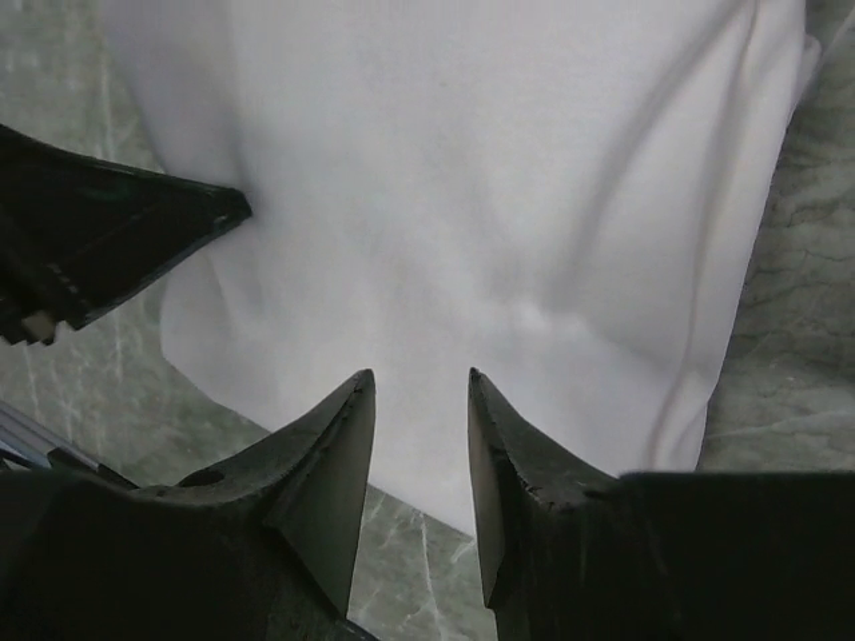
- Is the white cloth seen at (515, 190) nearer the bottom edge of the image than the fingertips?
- No.
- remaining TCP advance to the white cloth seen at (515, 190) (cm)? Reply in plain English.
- Approx. 6.3 centimeters.
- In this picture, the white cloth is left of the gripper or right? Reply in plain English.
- That's right.
